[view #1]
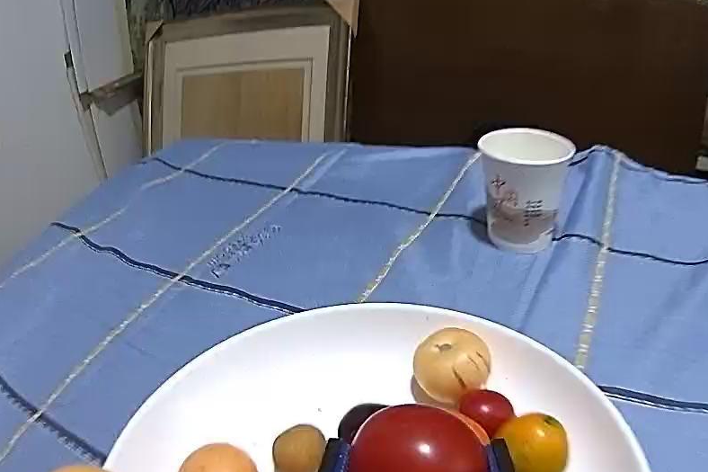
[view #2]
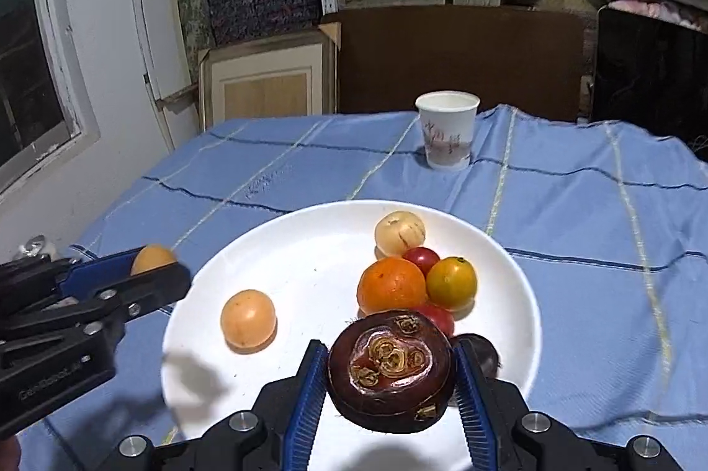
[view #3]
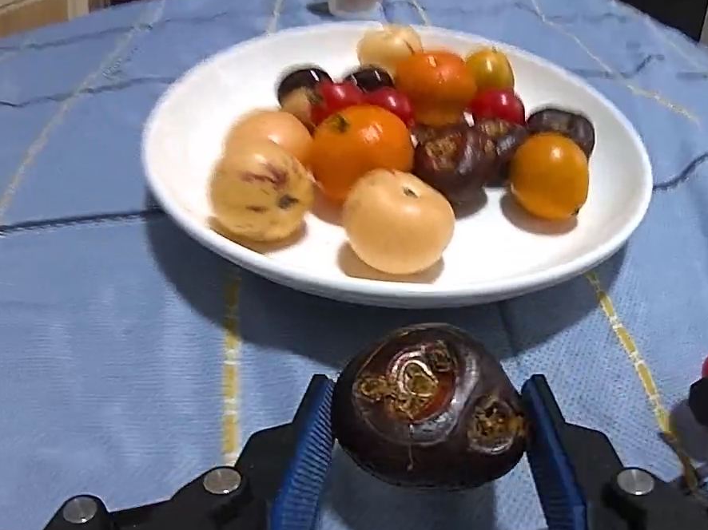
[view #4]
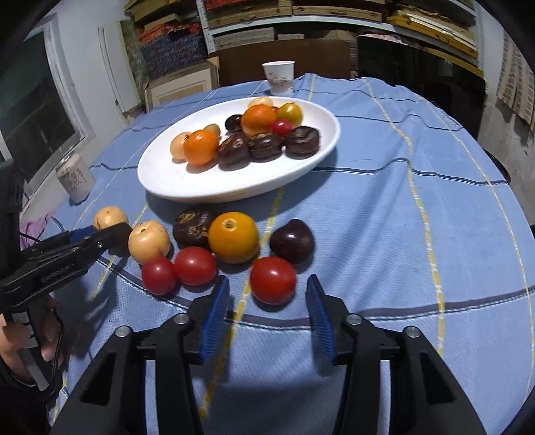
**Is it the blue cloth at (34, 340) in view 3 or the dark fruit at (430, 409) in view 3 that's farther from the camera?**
blue cloth

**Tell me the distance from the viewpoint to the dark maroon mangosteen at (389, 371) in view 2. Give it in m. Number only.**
0.108

